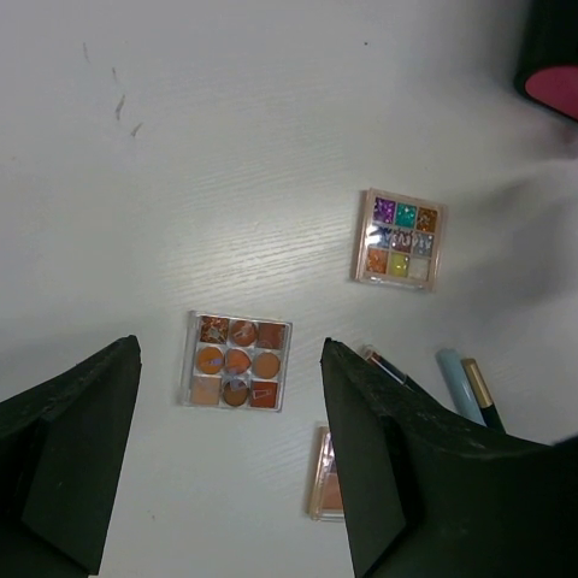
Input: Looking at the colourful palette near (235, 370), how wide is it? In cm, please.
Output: 7.2cm.
